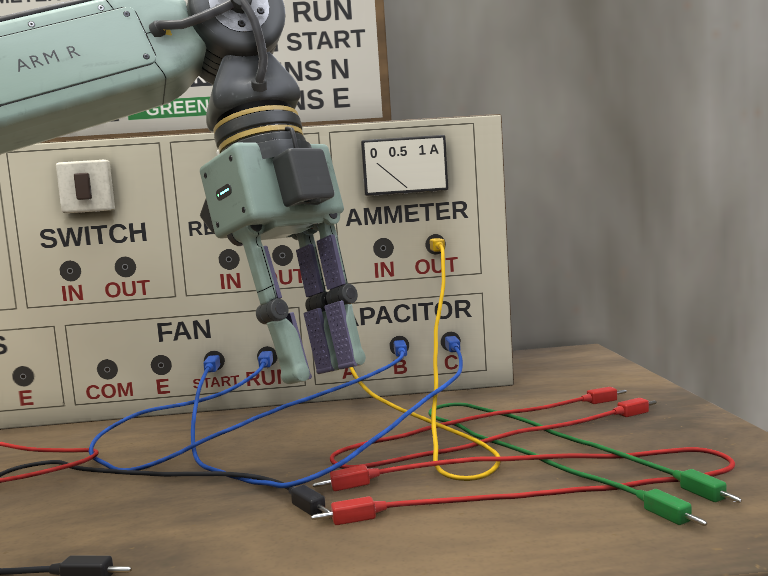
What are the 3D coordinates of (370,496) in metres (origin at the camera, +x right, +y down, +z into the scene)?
(-0.010, 0.148, 0.485)

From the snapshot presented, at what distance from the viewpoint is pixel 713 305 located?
0.928 metres

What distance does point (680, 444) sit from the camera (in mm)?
541

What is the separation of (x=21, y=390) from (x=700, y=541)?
0.639 metres

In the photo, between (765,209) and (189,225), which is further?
(765,209)

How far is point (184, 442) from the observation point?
62.9 cm

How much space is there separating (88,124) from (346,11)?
35.9 centimetres

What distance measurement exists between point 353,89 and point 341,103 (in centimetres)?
2.0

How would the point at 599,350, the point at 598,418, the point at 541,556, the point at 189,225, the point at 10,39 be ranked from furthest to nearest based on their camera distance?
the point at 599,350 > the point at 189,225 > the point at 598,418 > the point at 10,39 > the point at 541,556

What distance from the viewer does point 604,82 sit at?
0.882 meters

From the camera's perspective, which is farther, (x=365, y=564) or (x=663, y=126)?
(x=663, y=126)

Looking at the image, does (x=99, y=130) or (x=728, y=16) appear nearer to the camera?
(x=99, y=130)

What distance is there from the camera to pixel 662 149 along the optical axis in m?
0.898

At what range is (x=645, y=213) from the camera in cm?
90.6

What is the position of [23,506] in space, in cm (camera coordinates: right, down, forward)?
(-26.9, 16.3, 50.9)

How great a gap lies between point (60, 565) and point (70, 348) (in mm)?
352

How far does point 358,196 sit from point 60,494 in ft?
1.255

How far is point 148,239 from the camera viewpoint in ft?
2.281

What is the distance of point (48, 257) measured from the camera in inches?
27.18

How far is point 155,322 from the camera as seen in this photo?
0.705 m

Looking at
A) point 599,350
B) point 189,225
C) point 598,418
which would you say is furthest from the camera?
point 599,350

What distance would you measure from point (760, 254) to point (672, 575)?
27.39 inches

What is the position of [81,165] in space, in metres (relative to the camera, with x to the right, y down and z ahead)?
(-0.298, -0.121, 0.671)
